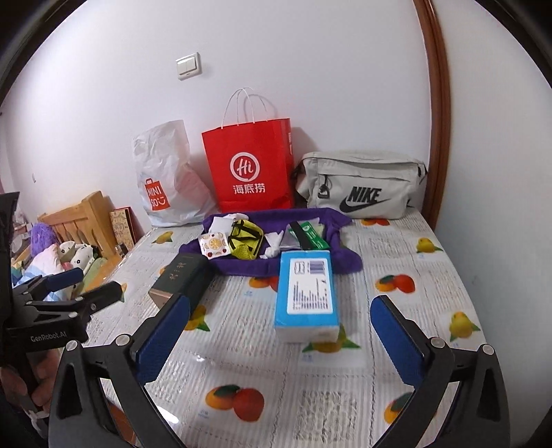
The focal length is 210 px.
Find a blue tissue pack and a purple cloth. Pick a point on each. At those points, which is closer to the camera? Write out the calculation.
Blue tissue pack: at (307, 292), depth ≈ 30.6 cm
Purple cloth: at (341, 257), depth ≈ 39.8 cm
Comparison: 30.6 < 39.8
Closer to the camera: blue tissue pack
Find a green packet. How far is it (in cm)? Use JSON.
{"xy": [312, 236], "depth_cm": 45.7}
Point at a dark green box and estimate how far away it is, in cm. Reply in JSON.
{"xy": [181, 277], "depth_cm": 35.1}
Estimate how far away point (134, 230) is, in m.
0.904
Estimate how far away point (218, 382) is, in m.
0.244
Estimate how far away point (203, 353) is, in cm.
28.5
